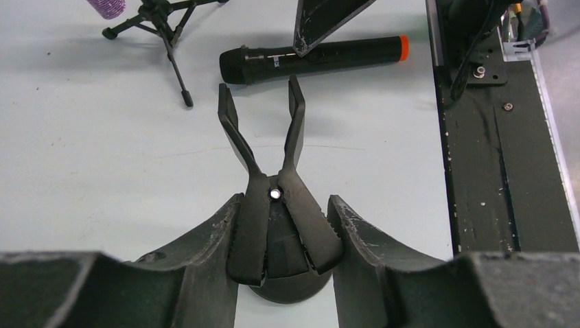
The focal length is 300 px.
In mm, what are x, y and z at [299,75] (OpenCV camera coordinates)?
(13, -122, 404)

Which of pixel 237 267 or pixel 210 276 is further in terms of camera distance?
pixel 237 267

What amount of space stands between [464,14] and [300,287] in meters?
0.383

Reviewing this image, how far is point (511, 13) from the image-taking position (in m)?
0.405

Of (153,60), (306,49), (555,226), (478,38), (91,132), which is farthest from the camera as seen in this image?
(153,60)

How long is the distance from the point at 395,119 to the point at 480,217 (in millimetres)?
148

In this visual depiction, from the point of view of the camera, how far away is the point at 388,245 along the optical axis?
0.083 metres

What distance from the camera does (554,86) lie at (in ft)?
1.200

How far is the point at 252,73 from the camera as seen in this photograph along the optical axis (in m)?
0.373

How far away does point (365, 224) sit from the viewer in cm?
10.2

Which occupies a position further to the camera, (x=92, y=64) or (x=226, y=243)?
(x=92, y=64)

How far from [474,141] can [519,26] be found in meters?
0.190

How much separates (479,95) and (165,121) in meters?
0.411

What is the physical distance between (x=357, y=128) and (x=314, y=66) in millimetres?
99

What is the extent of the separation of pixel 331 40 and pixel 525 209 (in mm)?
317

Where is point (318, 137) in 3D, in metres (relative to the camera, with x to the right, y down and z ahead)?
(0.036, -0.033, 0.373)

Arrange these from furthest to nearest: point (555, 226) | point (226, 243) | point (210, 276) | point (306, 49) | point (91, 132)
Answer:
point (91, 132) → point (555, 226) → point (306, 49) → point (226, 243) → point (210, 276)

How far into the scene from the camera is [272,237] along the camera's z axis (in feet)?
0.362

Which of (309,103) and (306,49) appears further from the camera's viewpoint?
(309,103)

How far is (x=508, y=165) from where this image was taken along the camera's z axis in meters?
0.337

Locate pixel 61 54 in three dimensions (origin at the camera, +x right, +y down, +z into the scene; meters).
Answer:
(-0.351, -0.168, 0.452)

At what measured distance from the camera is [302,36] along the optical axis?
0.261m

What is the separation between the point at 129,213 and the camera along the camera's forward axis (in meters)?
0.360
